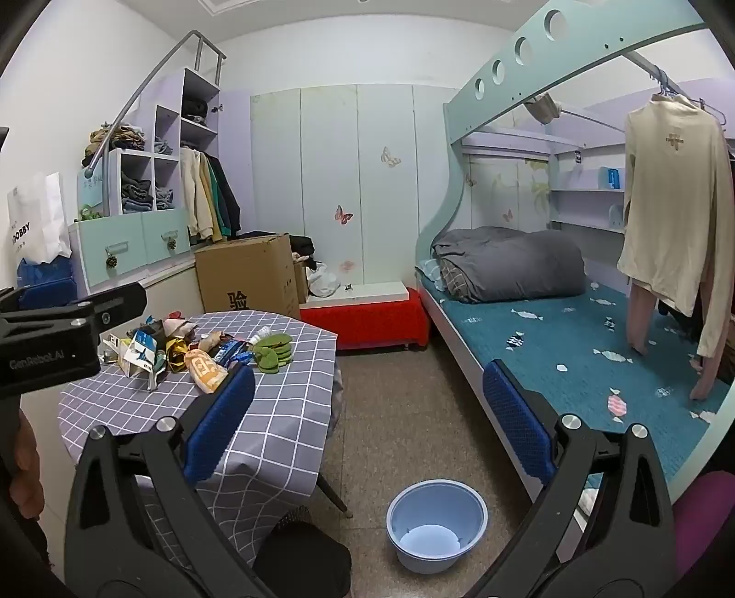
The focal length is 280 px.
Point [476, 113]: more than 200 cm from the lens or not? No
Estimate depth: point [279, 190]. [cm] 183.8 cm
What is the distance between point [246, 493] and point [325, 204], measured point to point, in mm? 1825 mm
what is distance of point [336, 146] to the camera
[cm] 177.7 cm
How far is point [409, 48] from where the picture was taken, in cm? 157.3 cm
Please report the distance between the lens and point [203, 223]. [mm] 1352 mm
